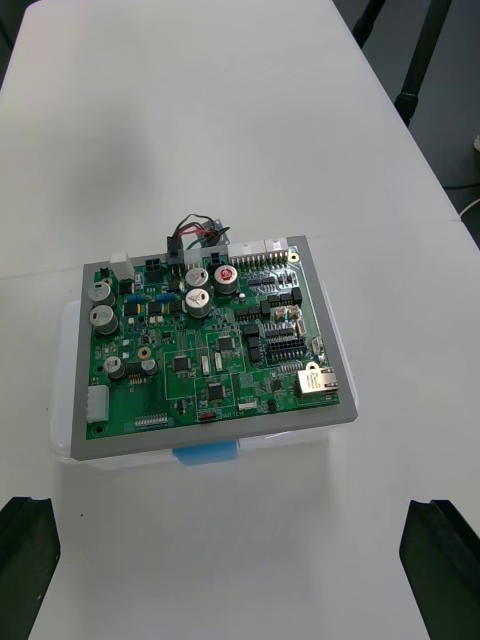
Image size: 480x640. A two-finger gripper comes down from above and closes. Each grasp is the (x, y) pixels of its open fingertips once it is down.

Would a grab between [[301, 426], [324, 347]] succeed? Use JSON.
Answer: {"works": true}

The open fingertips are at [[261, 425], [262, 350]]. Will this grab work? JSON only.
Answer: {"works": false, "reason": "misses"}

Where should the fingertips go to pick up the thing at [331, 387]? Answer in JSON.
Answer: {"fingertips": [[310, 359], [319, 413]]}

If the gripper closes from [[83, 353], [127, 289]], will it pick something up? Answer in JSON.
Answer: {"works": false, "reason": "blocked"}

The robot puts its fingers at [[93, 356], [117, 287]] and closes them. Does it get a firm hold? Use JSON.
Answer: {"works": false, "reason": "blocked"}

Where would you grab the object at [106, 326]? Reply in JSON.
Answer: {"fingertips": [[78, 322], [135, 324]]}

